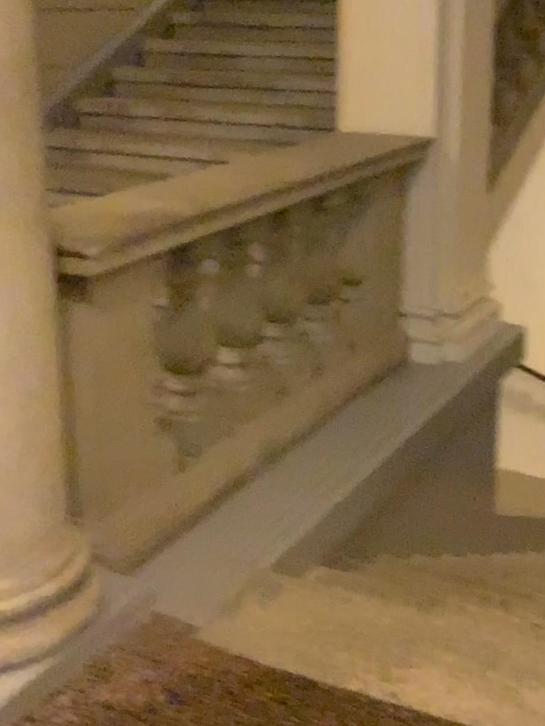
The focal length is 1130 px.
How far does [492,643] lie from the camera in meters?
2.58

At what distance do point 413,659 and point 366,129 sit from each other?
7.72 feet

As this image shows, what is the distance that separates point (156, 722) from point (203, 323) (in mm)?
1257

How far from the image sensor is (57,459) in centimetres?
265

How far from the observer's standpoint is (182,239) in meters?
2.99

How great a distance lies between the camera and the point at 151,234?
112 inches

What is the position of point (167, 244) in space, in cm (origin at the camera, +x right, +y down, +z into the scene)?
(-27, -31, 292)

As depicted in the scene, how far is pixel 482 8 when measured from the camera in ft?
13.5

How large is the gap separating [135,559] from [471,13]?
2.41 meters

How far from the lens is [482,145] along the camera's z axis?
4406mm

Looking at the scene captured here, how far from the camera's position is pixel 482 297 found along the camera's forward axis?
464cm

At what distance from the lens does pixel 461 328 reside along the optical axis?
14.7 feet

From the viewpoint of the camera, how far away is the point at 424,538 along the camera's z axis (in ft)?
14.6

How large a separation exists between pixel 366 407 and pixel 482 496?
1023mm

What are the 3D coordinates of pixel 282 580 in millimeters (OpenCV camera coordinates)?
(27, 545, 2870)

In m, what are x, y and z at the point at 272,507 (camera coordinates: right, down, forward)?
(0.00, 0.41, 3.25)
